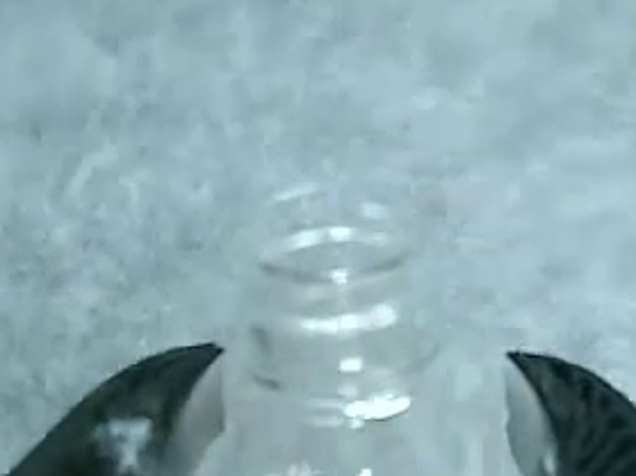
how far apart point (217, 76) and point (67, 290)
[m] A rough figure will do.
~0.05 meters
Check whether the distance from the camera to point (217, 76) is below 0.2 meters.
yes
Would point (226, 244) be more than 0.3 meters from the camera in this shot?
no
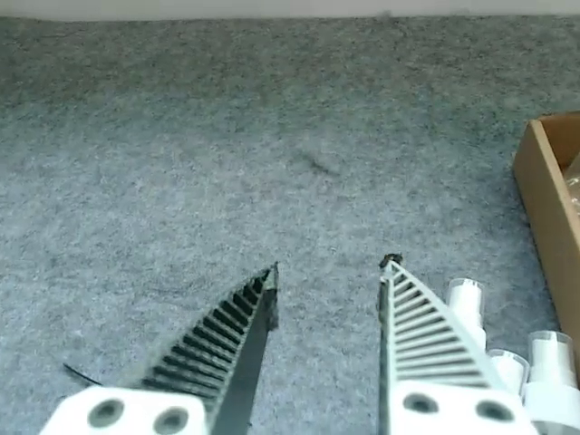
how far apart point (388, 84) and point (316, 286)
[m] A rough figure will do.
~0.18 meters
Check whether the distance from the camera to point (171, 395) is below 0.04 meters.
no
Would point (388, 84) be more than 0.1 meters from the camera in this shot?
yes
